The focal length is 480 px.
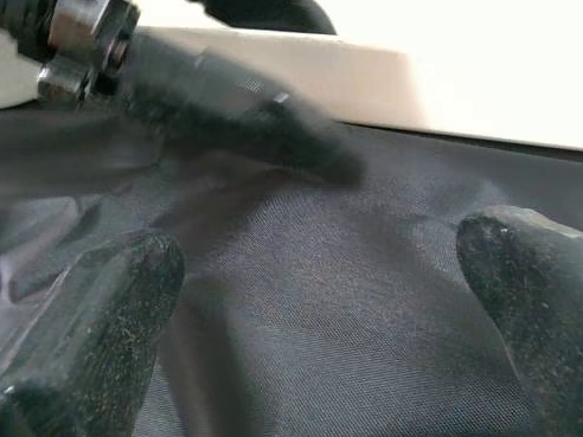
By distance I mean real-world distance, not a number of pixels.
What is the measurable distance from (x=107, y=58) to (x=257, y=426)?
0.09m

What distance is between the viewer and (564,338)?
0.230 feet

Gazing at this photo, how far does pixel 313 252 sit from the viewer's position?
141mm

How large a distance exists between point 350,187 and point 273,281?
0.04 m

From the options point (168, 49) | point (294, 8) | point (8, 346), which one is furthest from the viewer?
point (294, 8)

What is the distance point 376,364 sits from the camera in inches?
4.72

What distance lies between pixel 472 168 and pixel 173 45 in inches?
4.06

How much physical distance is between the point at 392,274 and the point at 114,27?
3.78 inches

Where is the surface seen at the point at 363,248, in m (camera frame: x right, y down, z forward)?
(0.021, 0.008, 0.140)

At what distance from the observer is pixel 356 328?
126mm

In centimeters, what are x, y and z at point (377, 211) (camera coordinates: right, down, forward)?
(2.7, -0.2, 15.1)

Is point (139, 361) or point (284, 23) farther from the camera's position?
point (284, 23)

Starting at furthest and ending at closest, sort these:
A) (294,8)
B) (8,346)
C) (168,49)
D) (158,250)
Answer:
(294,8), (168,49), (158,250), (8,346)

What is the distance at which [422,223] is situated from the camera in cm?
14.8

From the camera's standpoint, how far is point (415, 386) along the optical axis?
0.12 metres

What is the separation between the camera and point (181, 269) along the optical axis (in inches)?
3.98

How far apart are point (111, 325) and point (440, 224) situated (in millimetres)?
105

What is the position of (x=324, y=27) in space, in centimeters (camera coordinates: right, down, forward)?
(1.1, -6.7, 16.5)

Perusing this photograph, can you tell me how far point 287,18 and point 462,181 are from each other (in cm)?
8.4

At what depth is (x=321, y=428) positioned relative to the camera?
0.372ft

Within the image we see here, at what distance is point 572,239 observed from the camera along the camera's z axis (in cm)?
7.4

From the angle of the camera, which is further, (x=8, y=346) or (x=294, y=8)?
(x=294, y=8)

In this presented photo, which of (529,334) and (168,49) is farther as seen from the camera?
(168,49)
